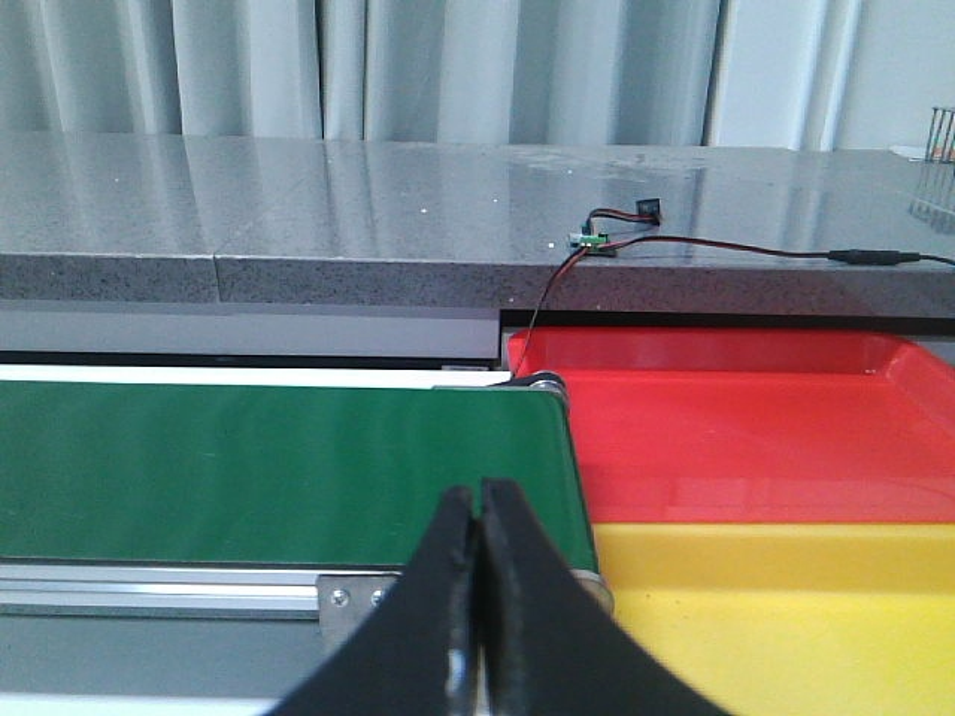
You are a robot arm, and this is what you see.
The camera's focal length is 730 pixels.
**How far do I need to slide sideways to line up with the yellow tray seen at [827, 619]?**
right: 6.5 inches

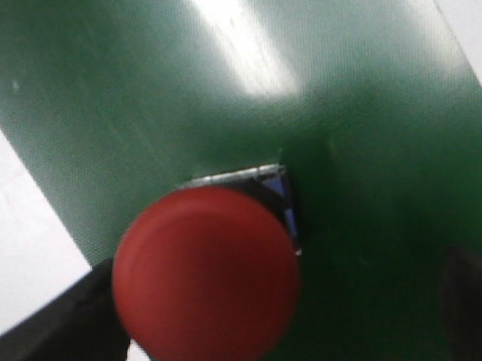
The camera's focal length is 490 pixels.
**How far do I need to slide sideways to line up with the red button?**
left: 0.6 inches

